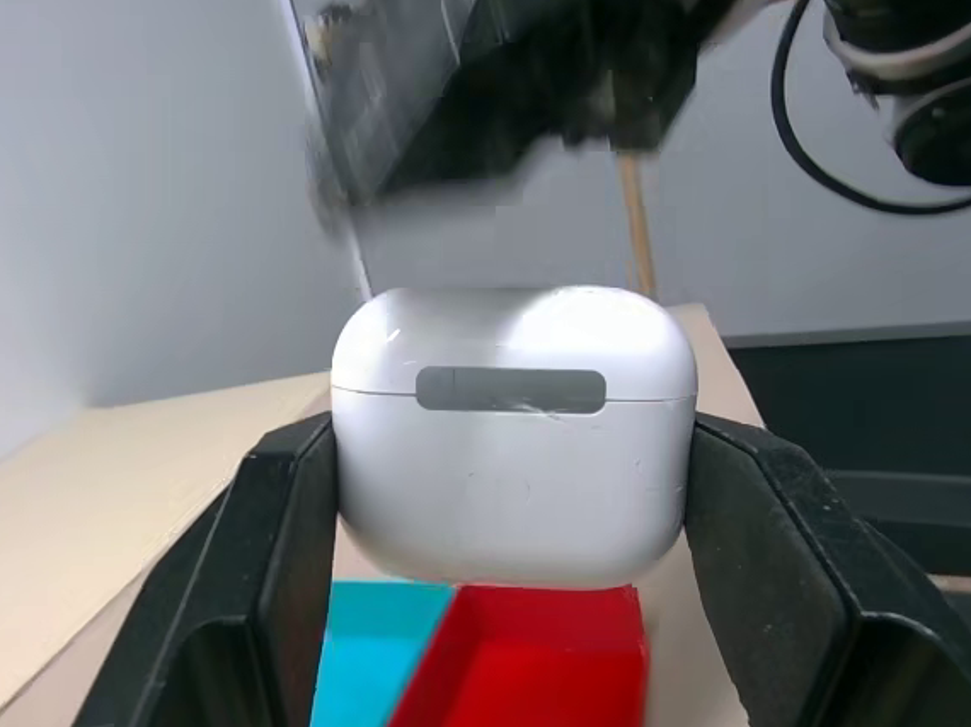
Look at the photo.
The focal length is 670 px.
To pick up the white case, how wide is it across, in centimetres?
That'd be about 4.8 cm.
